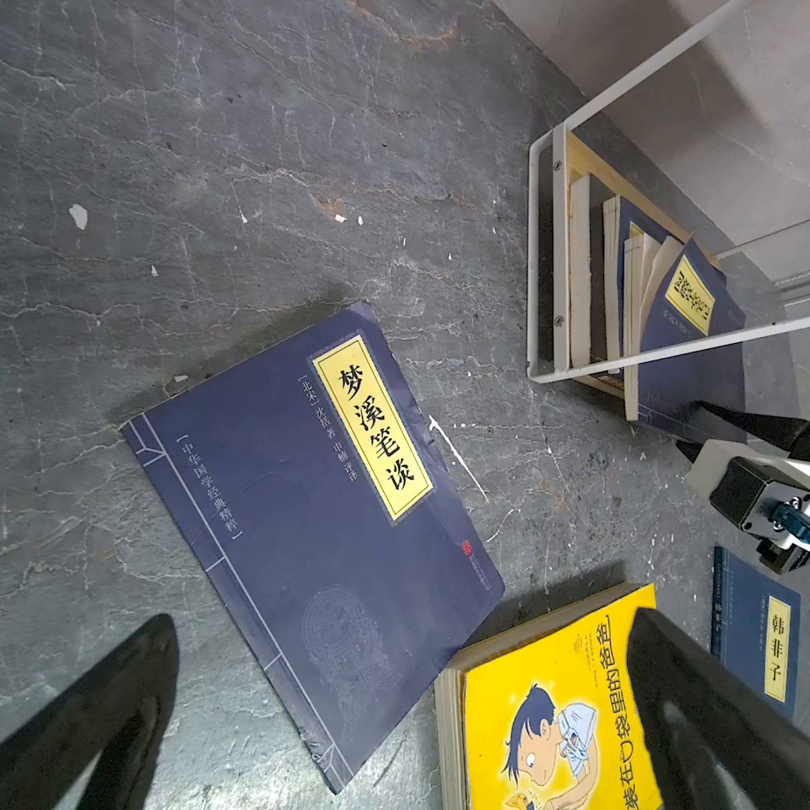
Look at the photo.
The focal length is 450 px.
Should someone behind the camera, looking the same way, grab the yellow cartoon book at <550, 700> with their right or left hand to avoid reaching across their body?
right
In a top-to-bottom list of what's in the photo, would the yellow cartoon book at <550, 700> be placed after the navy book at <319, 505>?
yes
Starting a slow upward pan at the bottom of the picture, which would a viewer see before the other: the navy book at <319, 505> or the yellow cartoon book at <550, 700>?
the yellow cartoon book
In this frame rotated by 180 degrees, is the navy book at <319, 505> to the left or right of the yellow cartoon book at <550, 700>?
right
